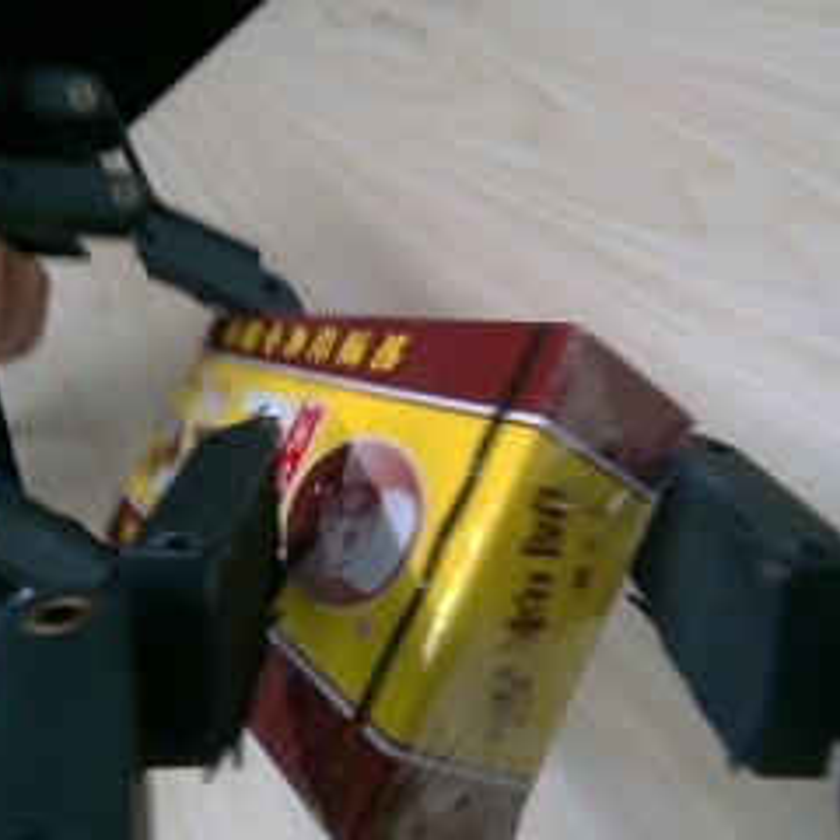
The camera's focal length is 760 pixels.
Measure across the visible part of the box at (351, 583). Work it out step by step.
True size ≈ 6.4 cm
Edges: (276, 759), (465, 322)
Size in the image = √((465 - 276)² + (759 - 322)²) = 476 px
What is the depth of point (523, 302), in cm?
23.8
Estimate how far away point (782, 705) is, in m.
0.073
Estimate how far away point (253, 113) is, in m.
0.401
